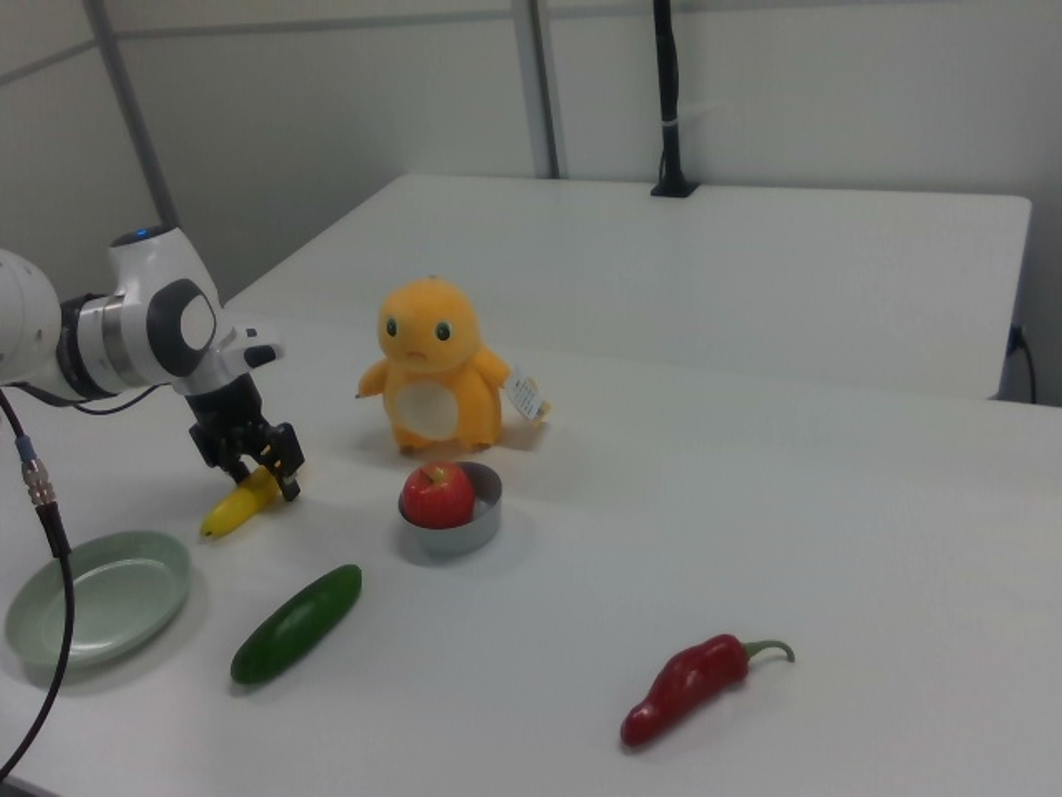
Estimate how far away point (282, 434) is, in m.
1.15
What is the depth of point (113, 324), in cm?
97.0
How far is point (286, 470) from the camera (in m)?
1.17
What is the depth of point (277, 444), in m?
1.15
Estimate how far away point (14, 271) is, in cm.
75.4
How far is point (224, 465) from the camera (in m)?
1.22
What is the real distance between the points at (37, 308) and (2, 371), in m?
0.05
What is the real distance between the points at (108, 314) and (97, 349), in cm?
3.5
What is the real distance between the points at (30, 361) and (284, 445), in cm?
40.3
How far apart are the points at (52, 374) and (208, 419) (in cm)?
19.0
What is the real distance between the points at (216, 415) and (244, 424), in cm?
3.7
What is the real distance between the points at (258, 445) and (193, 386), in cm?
11.1
